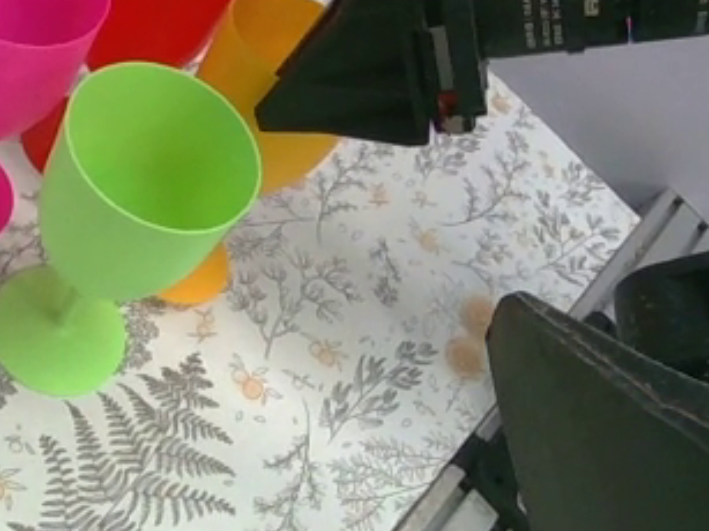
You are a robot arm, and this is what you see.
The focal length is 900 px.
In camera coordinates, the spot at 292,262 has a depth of 57.4 cm.
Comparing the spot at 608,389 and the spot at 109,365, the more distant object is the spot at 109,365.
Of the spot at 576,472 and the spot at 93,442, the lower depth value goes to the spot at 576,472.
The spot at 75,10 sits 38.9 cm from the camera.
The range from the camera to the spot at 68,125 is 32.5 cm.
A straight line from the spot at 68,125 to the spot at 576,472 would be 25.7 cm long.
